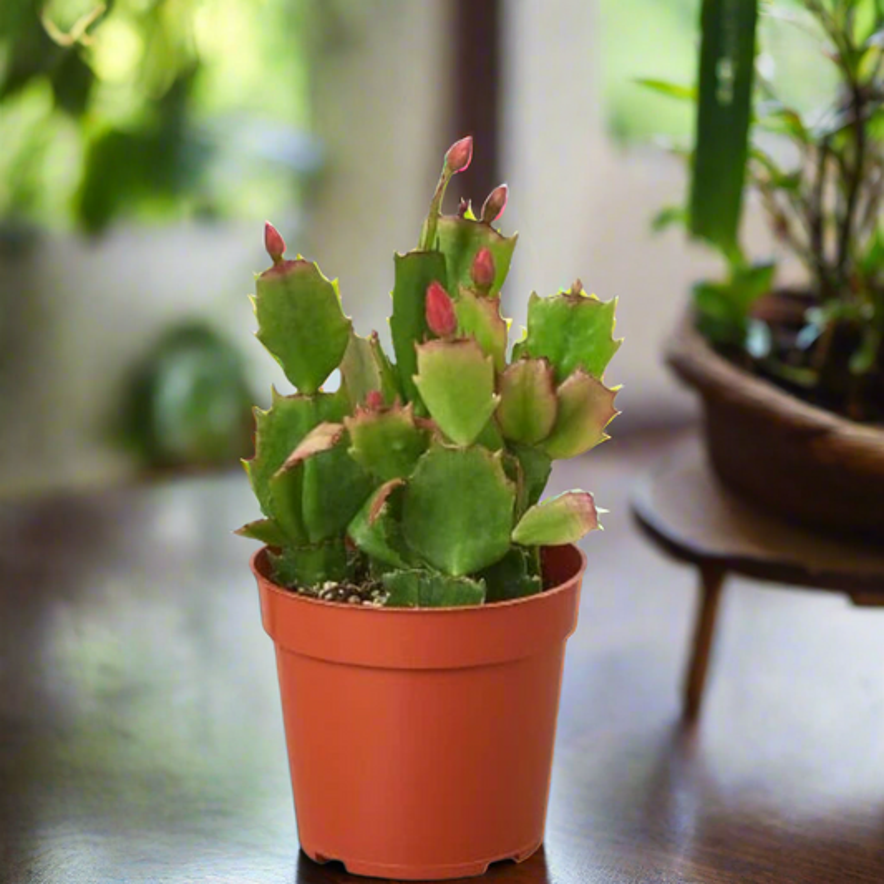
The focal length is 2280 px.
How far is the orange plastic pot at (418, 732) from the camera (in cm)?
65.2
